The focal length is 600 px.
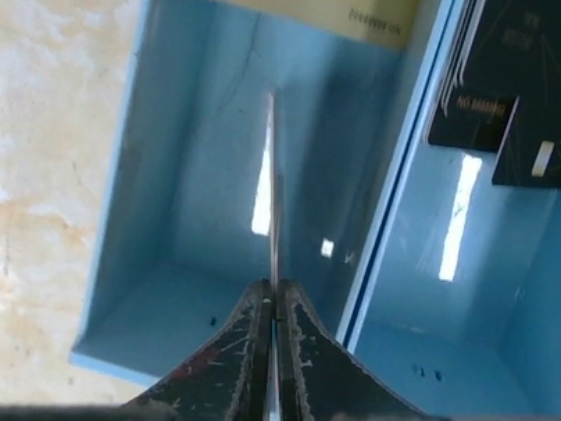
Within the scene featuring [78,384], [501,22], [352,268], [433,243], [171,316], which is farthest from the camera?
[78,384]

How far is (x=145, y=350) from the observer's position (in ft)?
0.616

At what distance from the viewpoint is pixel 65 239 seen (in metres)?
0.245

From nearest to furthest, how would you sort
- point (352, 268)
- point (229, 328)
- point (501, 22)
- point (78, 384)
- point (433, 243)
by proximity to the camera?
point (229, 328)
point (501, 22)
point (352, 268)
point (433, 243)
point (78, 384)

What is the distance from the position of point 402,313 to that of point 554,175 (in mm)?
80

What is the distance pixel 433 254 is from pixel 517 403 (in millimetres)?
61

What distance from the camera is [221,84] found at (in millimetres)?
223

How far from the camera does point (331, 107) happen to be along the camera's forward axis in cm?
22.3

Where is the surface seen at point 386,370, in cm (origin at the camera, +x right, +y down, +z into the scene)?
(3.8, 5.7, 21.4)

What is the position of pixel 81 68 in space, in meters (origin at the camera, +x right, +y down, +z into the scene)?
(-0.075, -0.053, 0.226)

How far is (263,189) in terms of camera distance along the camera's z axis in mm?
232

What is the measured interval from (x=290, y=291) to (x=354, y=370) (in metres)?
0.043

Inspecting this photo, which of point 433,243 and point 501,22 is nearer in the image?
point 501,22

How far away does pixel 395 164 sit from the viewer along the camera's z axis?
6.21 inches

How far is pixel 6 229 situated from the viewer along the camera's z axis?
0.805 feet

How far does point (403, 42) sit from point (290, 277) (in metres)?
0.100

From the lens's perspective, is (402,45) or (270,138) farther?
(270,138)

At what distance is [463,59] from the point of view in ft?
0.507

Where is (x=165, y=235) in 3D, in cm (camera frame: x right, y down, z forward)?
(-4.4, 1.0, 23.5)

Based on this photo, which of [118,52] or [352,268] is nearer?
[352,268]

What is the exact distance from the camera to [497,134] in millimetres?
182

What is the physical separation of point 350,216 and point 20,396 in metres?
0.166

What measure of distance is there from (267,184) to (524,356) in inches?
4.58
